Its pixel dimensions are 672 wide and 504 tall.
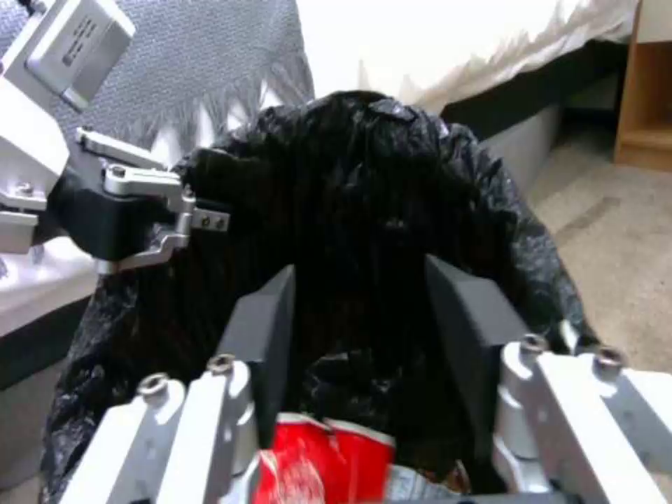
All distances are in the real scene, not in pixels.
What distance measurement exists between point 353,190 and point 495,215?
89mm

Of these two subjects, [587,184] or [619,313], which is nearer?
[619,313]

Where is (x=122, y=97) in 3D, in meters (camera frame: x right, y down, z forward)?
(-0.275, -0.146, 0.439)

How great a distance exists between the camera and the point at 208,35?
0.474 m

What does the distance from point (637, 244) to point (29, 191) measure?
3.396 feet

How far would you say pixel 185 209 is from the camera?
0.207 metres

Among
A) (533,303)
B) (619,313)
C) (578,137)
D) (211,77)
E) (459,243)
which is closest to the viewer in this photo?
(533,303)

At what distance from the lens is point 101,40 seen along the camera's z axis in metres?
0.161

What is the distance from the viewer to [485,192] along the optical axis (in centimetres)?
18.5

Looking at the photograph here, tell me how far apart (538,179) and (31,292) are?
4.118 ft

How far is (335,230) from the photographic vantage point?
0.245 metres

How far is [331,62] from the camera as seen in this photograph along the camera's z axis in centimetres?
54.4

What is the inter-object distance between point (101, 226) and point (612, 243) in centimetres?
99.0

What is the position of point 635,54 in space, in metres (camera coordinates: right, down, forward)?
(0.859, -0.419, 0.983)

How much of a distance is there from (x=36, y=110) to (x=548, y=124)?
1242 millimetres

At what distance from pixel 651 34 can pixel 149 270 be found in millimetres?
1295

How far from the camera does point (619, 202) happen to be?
919 millimetres

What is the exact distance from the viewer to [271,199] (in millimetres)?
240

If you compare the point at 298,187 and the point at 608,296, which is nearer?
the point at 298,187

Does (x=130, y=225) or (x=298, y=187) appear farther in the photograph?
(x=298, y=187)

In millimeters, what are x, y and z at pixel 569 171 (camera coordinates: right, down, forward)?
(752, -186, 1106)

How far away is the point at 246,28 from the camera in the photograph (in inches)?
19.41

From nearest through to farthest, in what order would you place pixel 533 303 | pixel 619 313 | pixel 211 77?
1. pixel 533 303
2. pixel 211 77
3. pixel 619 313
